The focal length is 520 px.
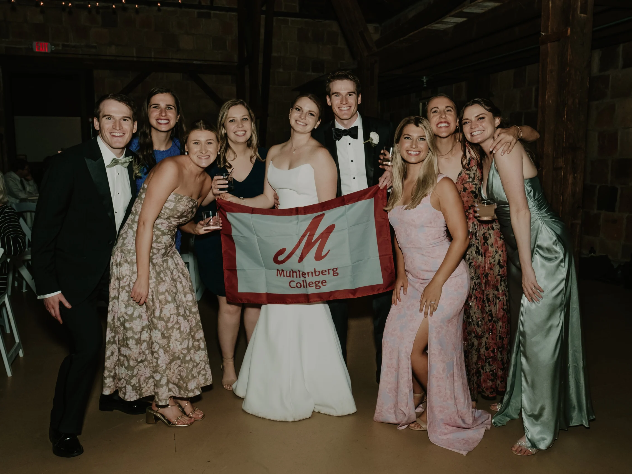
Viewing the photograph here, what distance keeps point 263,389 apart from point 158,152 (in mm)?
1736

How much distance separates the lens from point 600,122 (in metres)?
7.42

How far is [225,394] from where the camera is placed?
3.47m

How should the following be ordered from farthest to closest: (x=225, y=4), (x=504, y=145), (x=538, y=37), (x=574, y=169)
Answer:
(x=225, y=4), (x=538, y=37), (x=574, y=169), (x=504, y=145)

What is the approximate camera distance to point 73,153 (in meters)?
2.57

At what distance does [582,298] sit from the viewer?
601 centimetres

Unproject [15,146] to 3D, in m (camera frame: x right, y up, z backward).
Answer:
(-6.55, 1.98, -11.27)

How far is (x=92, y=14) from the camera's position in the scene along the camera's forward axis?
10714 mm

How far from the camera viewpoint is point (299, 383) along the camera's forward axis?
10.0 feet

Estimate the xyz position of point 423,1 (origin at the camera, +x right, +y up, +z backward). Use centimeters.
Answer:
(232, 510, -1130)

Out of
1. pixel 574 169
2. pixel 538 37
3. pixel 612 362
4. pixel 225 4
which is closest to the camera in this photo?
pixel 574 169

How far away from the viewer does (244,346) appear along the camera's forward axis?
4.44 meters

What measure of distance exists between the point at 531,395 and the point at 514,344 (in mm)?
265

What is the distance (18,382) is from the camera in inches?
146

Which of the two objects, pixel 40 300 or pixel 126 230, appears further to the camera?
pixel 40 300

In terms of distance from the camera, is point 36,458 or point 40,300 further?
point 40,300

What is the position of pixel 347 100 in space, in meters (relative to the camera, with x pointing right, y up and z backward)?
(0.19, 0.84, -3.18)

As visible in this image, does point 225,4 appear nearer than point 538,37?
No

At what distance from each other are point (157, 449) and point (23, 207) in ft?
15.4

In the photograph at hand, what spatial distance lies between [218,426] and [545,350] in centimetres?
185

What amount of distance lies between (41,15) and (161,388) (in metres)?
10.4

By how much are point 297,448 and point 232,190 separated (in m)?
1.54

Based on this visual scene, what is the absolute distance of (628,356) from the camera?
13.7 feet
